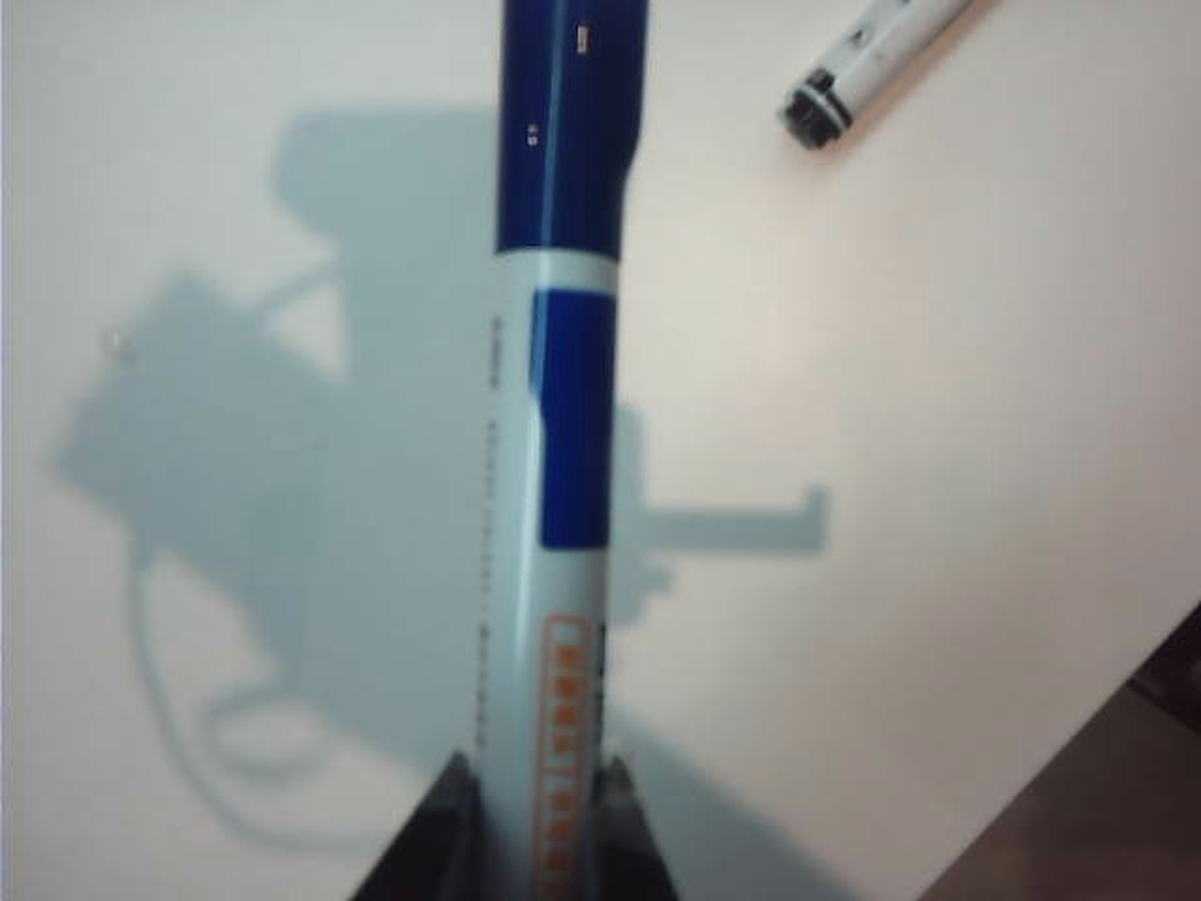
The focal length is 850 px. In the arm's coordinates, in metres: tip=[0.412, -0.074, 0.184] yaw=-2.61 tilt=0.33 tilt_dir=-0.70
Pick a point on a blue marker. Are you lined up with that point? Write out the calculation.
Blue marker: pixel (573, 51)
Spot straight below the gripper: (533, 794)
Gap right in the image ≈ 0.002 m
Gap up in the image ≈ 0.077 m
Image right, in the arm's axes = (cos(yaw), sin(yaw)) = (cos(-2.61), sin(-2.61)) = (-0.862, -0.507)
Image up, in the arm's axes = (-sin(yaw), cos(yaw)) = (0.507, -0.862)
Move = gap right * image right + gap up * image up = 0.002 * (-0.862, -0.507) + 0.077 * (0.507, -0.862) = (0.037, -0.067) m
New position = tip + move = (0.412, -0.074) + (0.037, -0.067) = (0.449, -0.141) m
Length of the move = sqrt(0.037^2 + (-0.067)^2) = 0.077 m
Lined up (within 0.02 m)? 0.077 >= 0.02, so no
